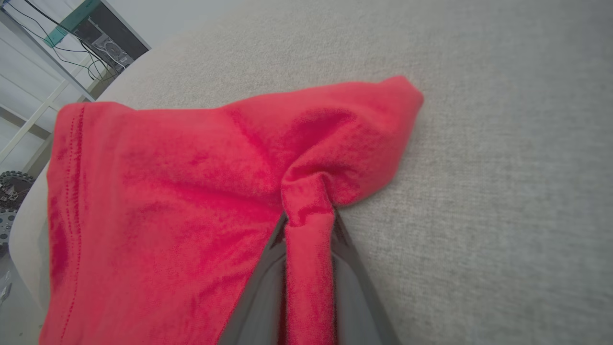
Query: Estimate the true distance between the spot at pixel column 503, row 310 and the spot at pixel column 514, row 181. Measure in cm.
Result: Approximately 4.3cm.
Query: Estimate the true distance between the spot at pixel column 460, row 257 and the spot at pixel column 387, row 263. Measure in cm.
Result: Approximately 2.4cm.
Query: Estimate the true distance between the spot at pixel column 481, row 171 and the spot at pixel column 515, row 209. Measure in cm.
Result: Approximately 1.7cm.
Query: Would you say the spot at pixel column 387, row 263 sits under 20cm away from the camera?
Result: Yes.
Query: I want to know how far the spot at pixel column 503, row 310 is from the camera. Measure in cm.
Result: Approximately 6.7cm.
